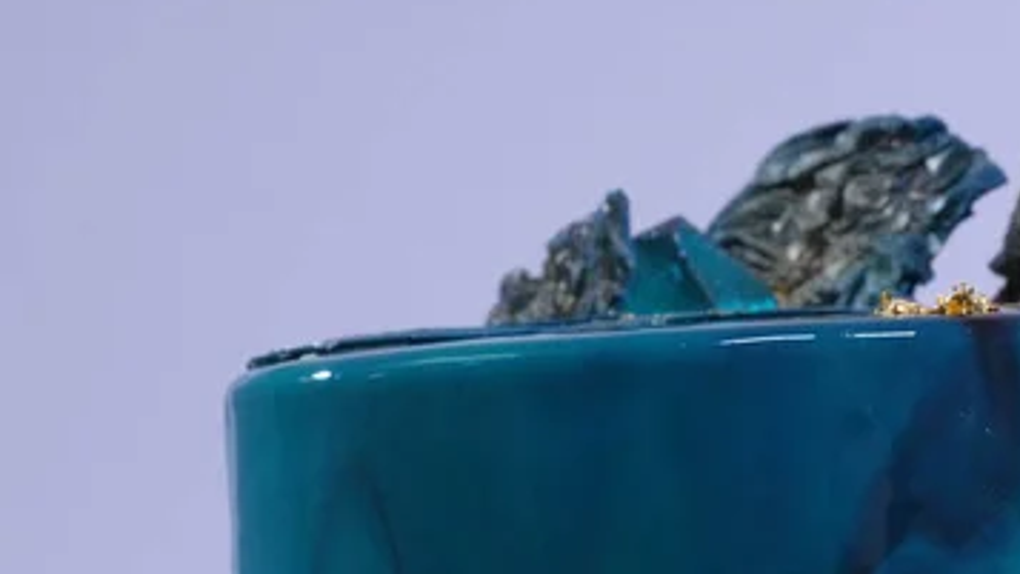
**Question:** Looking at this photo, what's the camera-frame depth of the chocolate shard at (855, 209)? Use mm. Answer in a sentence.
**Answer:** The range from the camera to the chocolate shard at (855, 209) is 515mm.

